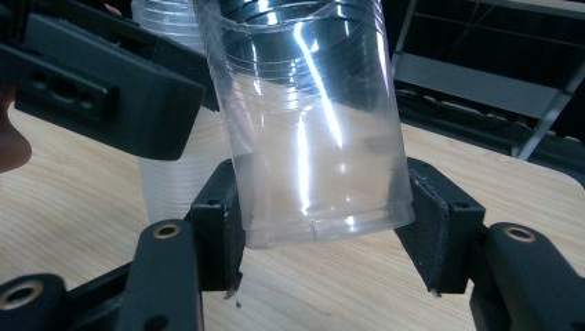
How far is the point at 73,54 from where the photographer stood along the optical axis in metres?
0.07

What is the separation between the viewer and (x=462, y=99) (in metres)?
1.89

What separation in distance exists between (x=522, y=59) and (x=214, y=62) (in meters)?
1.87

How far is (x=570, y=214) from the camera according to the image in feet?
1.12

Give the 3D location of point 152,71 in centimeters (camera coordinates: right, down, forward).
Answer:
(-3.2, -2.1, 6.8)

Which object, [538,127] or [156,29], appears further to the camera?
[538,127]

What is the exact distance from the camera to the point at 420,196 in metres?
0.08

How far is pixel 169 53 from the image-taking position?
143 millimetres

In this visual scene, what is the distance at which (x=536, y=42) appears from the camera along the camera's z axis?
4.635ft

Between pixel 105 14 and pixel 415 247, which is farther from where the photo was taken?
pixel 105 14

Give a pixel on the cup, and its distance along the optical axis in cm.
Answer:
[311,124], 7.4 cm

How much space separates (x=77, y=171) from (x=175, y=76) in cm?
31.8

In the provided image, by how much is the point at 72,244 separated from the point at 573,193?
1.804 feet

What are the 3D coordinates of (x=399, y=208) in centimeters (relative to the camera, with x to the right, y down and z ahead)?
(2.8, 1.2, 7.9)

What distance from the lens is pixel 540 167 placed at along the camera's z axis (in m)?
0.41

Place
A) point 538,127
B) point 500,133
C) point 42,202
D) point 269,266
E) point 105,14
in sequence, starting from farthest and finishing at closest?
point 500,133 → point 538,127 → point 42,202 → point 269,266 → point 105,14

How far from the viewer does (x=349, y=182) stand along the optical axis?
75mm

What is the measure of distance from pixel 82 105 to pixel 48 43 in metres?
0.01
